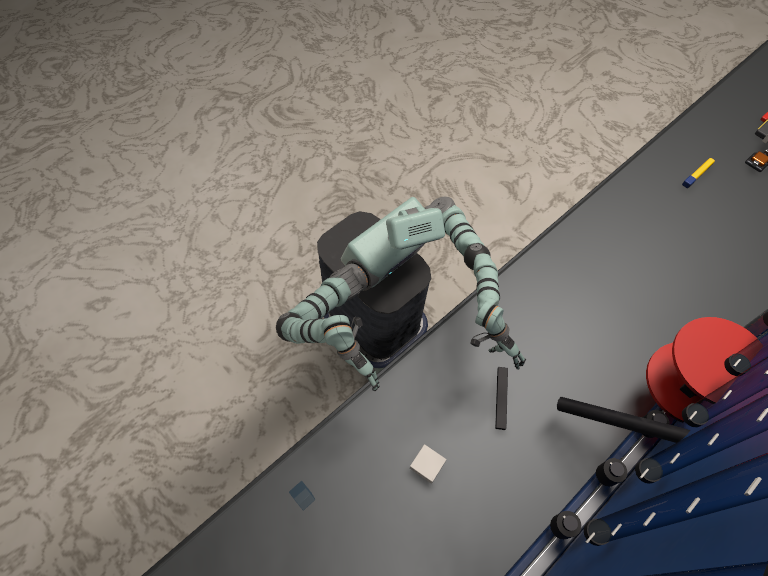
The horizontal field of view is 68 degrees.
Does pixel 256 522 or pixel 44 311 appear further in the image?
pixel 44 311

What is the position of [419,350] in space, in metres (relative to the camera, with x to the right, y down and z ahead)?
(0.128, 0.226, 2.048)

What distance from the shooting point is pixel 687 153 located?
2.531 meters

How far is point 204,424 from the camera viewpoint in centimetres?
277.1

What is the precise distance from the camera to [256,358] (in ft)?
9.656

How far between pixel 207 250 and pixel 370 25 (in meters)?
2.218

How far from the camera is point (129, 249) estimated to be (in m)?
3.259

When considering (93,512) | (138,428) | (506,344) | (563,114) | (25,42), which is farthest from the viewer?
(25,42)

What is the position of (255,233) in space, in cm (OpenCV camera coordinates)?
(-75.3, -31.9, 332.6)

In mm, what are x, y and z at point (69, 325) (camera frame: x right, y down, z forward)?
(-1674, 200, 3020)

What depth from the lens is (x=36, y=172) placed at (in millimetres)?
3527

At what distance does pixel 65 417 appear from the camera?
9.115ft

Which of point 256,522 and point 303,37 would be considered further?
point 303,37

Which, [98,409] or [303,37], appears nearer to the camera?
[98,409]

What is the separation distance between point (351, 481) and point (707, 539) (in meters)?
1.155

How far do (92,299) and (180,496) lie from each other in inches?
47.80

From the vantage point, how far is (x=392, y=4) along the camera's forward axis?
4.390 m

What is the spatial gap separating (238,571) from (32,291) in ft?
7.303

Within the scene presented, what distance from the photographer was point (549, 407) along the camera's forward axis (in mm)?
1951

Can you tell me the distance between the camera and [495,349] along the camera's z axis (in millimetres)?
1786

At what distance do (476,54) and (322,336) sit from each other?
323.8cm

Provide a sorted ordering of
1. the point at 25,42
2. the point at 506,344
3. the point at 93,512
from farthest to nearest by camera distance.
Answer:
1. the point at 25,42
2. the point at 93,512
3. the point at 506,344

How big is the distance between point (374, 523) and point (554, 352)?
866 mm
